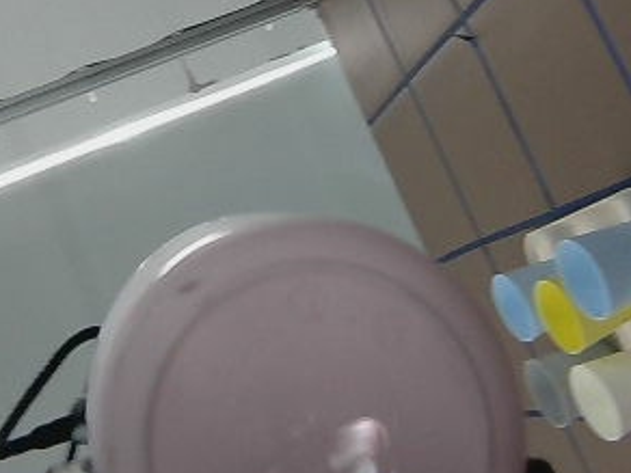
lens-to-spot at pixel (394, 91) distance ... 55.8 inches
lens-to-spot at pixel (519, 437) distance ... 5.9 inches
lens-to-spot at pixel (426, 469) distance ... 5.7 inches
